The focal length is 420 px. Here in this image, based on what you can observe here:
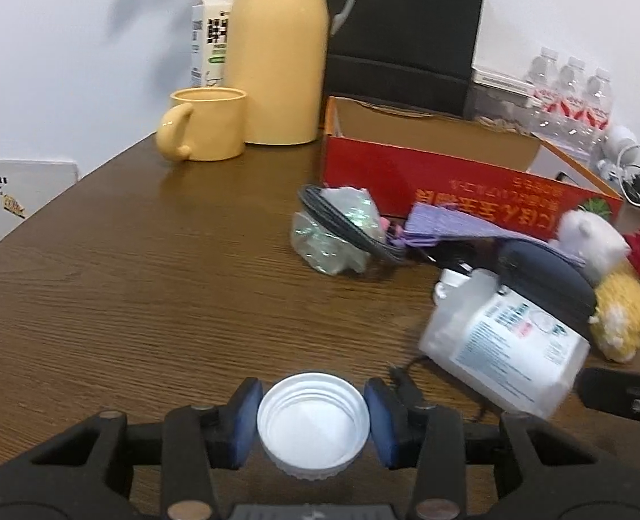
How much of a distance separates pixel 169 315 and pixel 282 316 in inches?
2.75

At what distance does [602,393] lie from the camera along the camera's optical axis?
0.471 feet

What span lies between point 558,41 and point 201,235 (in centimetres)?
74.0

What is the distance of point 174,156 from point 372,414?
0.40 metres

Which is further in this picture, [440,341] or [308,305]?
[308,305]

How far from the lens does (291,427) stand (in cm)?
12.5

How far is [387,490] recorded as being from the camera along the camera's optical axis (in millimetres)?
162

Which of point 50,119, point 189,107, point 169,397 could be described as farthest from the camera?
point 50,119

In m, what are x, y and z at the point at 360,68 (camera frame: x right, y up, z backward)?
(0.064, 0.305, -0.622)

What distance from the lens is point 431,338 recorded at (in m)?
0.22

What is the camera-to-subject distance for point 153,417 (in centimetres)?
18.0

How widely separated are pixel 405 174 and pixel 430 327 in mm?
191

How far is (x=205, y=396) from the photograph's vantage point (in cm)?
19.6

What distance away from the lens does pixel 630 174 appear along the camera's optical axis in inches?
27.24

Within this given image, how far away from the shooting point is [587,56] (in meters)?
0.63

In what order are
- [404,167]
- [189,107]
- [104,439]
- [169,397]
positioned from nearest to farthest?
[104,439], [169,397], [404,167], [189,107]

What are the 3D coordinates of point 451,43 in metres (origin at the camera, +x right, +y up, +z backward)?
(0.204, 0.339, -0.576)

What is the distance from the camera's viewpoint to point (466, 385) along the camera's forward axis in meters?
0.22

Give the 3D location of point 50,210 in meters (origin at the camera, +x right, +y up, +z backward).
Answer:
(-0.260, 0.052, -0.347)

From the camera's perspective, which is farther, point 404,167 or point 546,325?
point 404,167

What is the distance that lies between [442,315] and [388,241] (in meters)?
0.10

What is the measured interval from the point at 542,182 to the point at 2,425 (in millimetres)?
454

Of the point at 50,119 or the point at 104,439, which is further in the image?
the point at 50,119
